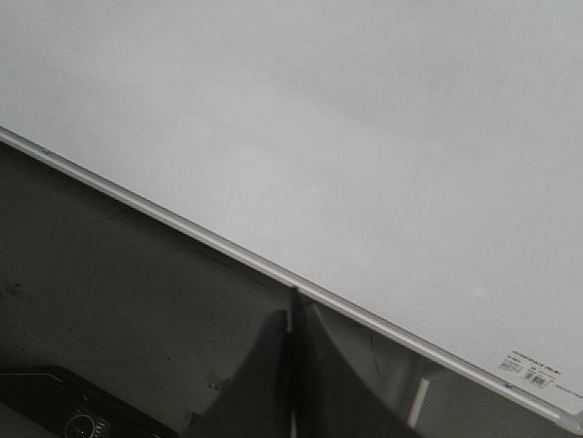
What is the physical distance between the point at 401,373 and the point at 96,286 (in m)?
0.678

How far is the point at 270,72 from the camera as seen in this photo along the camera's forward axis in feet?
1.250

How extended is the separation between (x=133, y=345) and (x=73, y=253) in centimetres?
24.9

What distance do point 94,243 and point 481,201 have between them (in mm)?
910

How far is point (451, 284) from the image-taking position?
1.377 feet

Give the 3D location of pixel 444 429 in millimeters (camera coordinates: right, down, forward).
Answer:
(305, 421, 965)

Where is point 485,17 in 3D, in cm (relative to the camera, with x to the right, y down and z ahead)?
(12.6, -13.2, 31.3)

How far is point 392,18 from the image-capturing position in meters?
0.332

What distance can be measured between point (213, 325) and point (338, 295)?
62.5 cm

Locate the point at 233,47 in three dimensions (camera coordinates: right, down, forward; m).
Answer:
(-0.046, -0.137, 0.381)

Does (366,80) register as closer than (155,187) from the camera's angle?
Yes

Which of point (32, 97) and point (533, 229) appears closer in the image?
point (533, 229)

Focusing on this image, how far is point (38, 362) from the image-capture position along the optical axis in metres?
0.961

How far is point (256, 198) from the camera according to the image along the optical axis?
0.445 m

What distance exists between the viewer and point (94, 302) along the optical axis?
1.023 metres

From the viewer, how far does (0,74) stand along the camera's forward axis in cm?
47.5

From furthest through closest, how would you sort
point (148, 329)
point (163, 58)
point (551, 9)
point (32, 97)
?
1. point (148, 329)
2. point (32, 97)
3. point (163, 58)
4. point (551, 9)

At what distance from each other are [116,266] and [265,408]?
105.5 cm

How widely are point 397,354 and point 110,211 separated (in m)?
0.713

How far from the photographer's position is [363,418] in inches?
2.75

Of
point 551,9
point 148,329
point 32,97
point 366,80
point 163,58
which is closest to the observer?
point 551,9

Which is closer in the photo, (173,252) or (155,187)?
(155,187)

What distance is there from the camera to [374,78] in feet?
1.167
